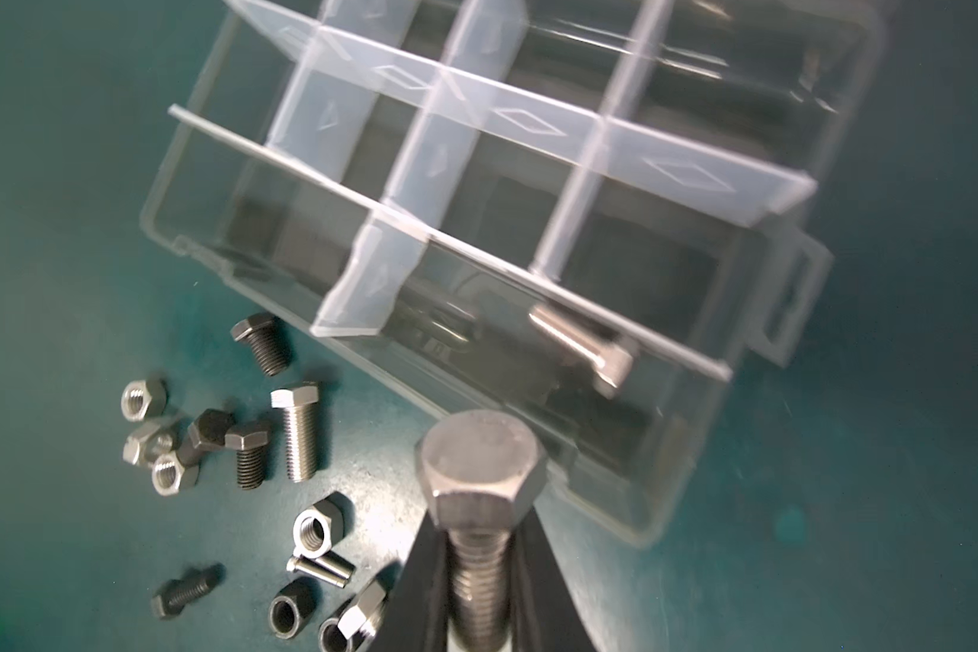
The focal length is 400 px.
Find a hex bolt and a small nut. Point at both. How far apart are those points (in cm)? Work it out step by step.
Hex bolt: at (256, 330), depth ≈ 23.9 cm
Small nut: at (142, 396), depth ≈ 27.5 cm
Gap in the image plane ≈ 11.0 cm
Depth gap = 27.5 - 23.9 = 3.6 cm
Distance = √(gap in the image plane² + depth gap²) = √(11.0² + 3.6²) = 11.6 cm
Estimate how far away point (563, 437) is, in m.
0.20
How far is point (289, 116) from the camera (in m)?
0.20
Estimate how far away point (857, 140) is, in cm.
18.2
